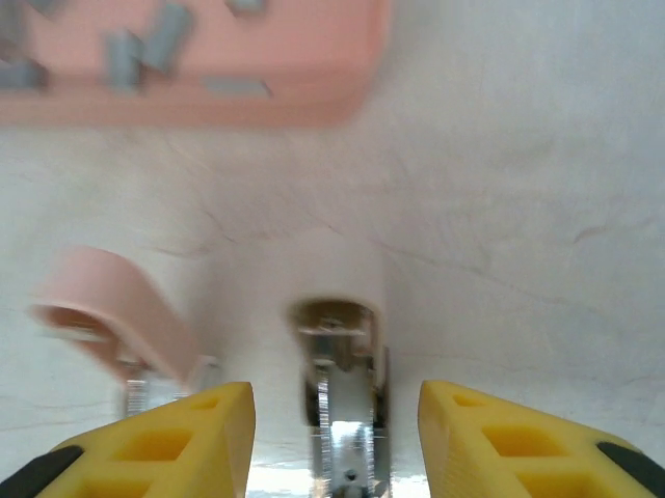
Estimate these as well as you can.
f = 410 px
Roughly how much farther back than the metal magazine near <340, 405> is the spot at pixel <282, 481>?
Taking the metal magazine near <340, 405> as the reference, the spot at pixel <282, 481> is farther away by 2.2 cm.
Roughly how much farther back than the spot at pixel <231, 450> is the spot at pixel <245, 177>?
Taking the spot at pixel <231, 450> as the reference, the spot at pixel <245, 177> is farther away by 8.1 cm.
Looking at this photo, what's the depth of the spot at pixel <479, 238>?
The range from the camera to the spot at pixel <479, 238> is 14.5 cm.
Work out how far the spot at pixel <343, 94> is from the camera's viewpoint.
From the lens, the spot at pixel <343, 94> is about 15.1 cm away.
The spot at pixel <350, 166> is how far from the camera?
From the lens, the spot at pixel <350, 166> is about 15.2 cm away.
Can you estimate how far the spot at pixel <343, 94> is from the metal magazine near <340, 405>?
Straight-line distance, the metal magazine near <340, 405> to the spot at pixel <343, 94>: 10.9 cm.
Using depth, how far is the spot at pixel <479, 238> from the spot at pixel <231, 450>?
Straight-line distance, the spot at pixel <479, 238> to the spot at pixel <231, 450>: 10.9 cm.
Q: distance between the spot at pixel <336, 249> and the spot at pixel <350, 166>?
The spot at pixel <336, 249> and the spot at pixel <350, 166> sit about 3.1 cm from each other.
